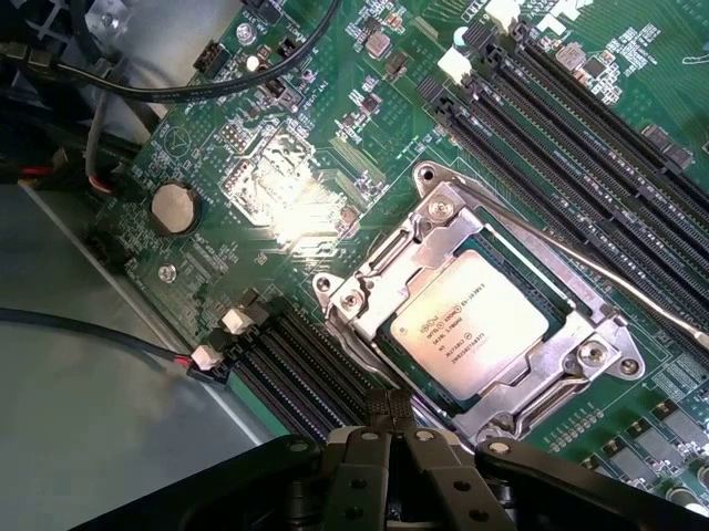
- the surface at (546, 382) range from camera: 144 millimetres.
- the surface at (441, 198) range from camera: 146 millimetres.
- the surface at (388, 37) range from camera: 151 millimetres.
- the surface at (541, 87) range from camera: 138 millimetres.
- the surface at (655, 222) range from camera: 131 millimetres.
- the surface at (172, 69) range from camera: 187 millimetres.
